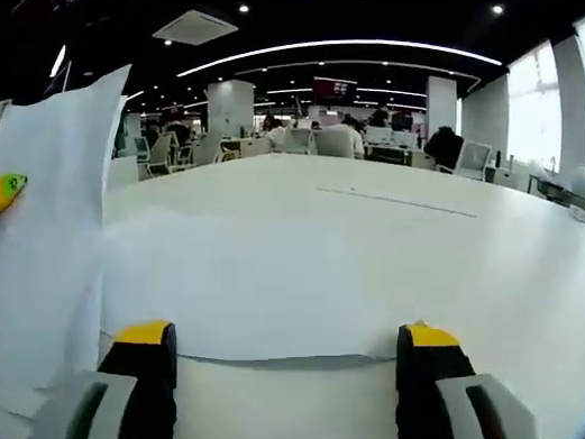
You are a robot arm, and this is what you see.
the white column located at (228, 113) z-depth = 499 centimetres
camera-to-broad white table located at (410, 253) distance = 21 centimetres
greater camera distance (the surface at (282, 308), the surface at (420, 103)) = the surface at (420, 103)
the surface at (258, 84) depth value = 514 centimetres
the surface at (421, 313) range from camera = 13 centimetres
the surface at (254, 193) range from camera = 40 centimetres
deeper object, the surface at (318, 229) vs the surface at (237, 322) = the surface at (318, 229)
